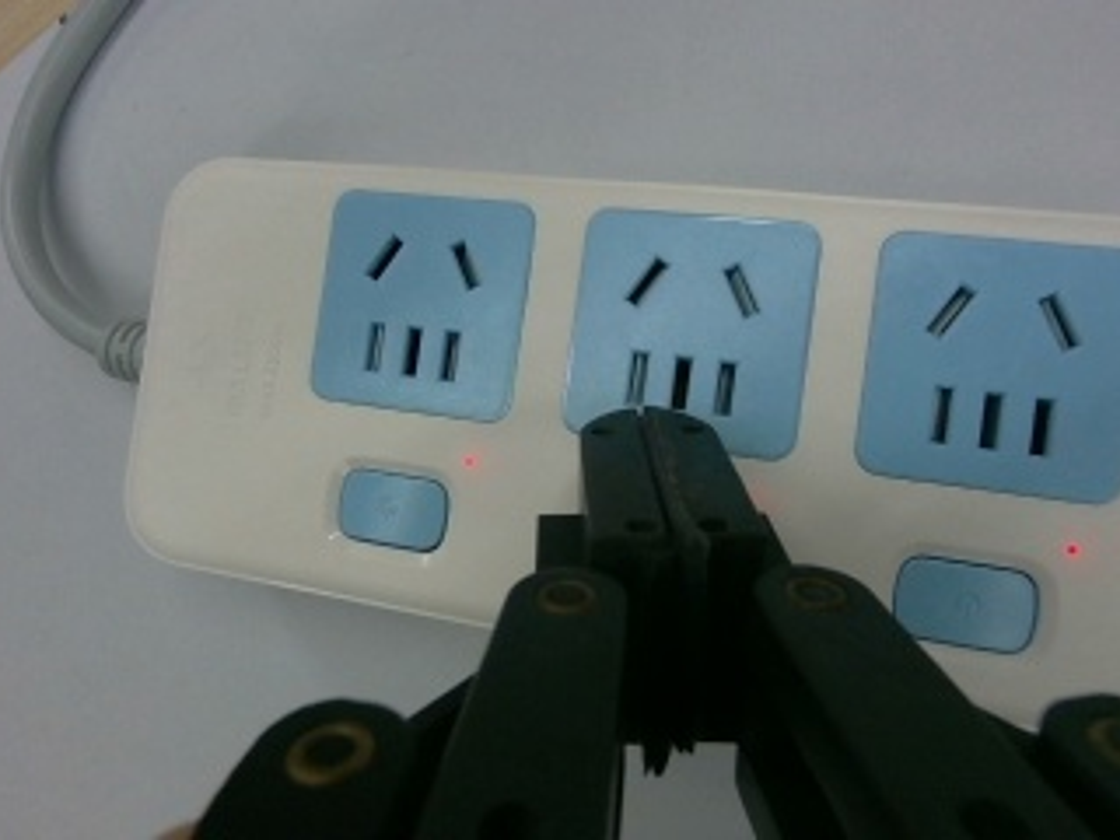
Q1. I'm wondering whether the blue button at (390, 509) is less wide than 0.9in.
A1. yep

Q2. Give the 3D distance separating the white power strip at (698, 404) and the blue button at (390, 509). A rough figure will do.
A2. 2in

